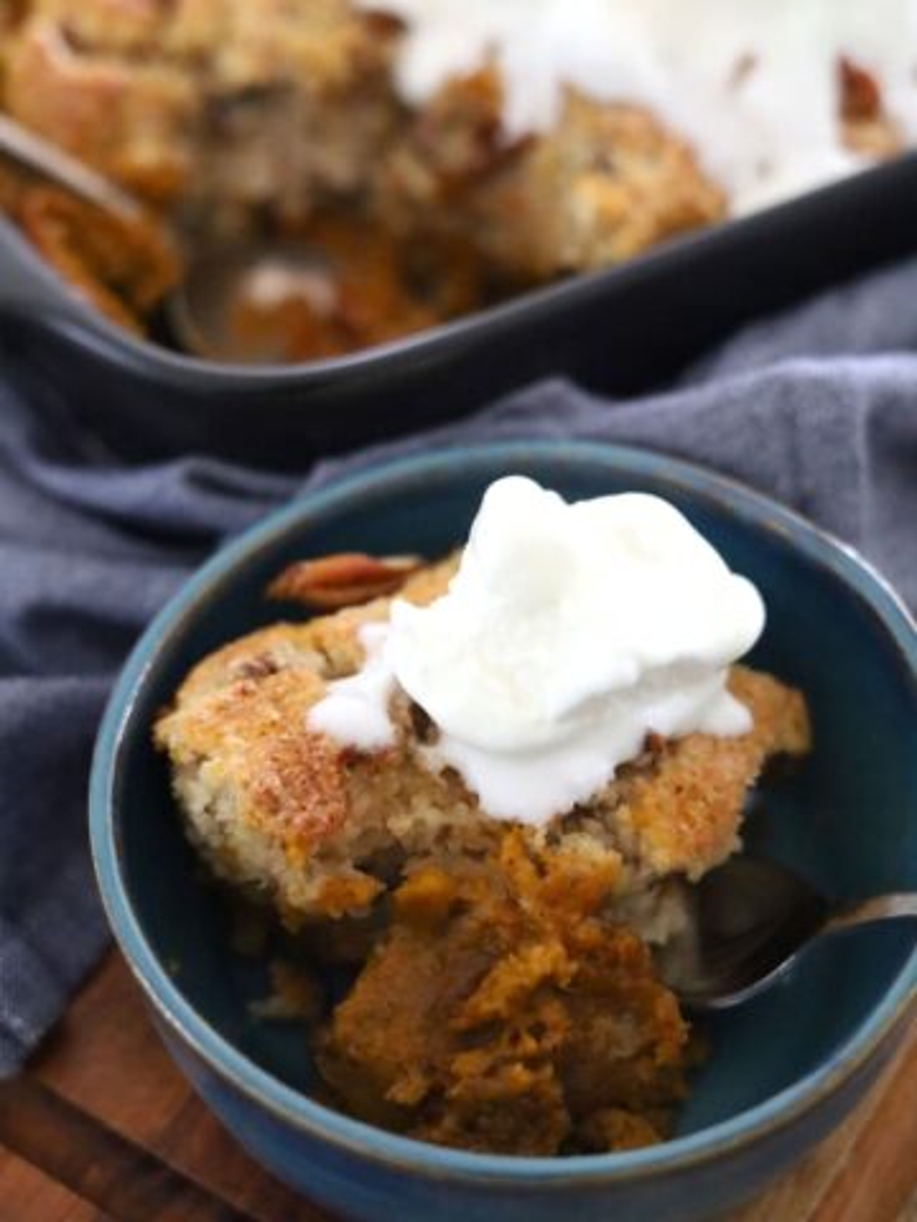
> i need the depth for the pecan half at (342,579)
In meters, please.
0.448 m
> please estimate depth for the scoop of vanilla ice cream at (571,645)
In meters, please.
0.400 m
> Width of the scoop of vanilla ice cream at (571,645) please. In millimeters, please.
48 mm
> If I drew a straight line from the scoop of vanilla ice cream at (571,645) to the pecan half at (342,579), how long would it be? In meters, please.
0.060 m
